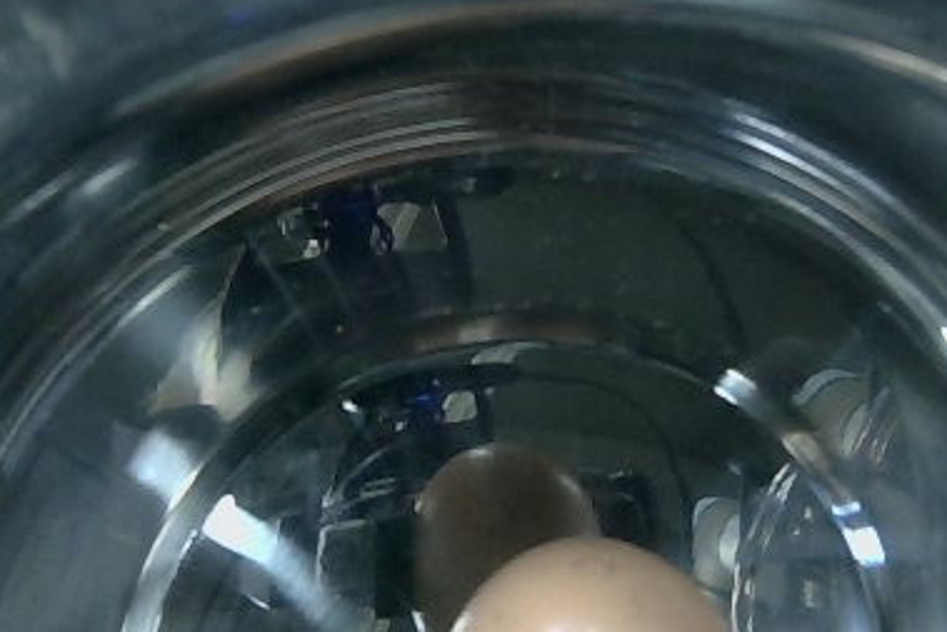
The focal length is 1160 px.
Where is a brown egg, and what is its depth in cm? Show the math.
Pixel: (500, 500)
Endpoints: (416, 576), (560, 468)
Span in pixels = √((560 − 416)² + (576 − 468)²) = 180 px
Actual span ≈ 2.7 cm
Depth = focal length × actual span / span in pixels = 1160 × 2.7 / 180 = 17.4 cm
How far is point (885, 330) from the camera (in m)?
0.168
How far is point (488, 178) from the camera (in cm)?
16.1
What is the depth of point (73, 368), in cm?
15.1
